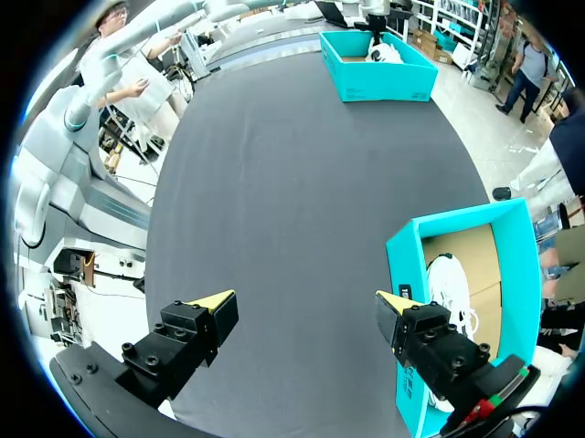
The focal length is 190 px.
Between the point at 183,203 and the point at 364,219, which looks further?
the point at 183,203

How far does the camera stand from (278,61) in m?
0.638

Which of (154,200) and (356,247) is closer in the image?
(356,247)

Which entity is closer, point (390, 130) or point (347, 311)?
point (347, 311)

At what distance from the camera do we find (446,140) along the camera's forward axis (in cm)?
39.2

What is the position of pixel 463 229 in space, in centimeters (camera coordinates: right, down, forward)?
(33.8, 1.1, 31.3)

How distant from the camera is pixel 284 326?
1.081 ft

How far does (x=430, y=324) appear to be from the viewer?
0.061 metres

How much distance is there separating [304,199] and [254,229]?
0.124 metres

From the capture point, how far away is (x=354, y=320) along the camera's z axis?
31.4cm

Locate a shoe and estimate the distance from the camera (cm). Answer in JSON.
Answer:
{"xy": [448, 284], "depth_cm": 24.0}

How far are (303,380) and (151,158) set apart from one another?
7.885 feet

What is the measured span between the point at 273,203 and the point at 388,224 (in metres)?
0.241

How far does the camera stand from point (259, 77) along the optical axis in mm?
607

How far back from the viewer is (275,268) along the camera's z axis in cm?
36.6

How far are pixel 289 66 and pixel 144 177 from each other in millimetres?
1519

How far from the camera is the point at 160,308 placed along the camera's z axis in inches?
14.81

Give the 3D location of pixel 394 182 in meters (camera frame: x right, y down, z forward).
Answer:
(0.189, -0.090, 0.378)
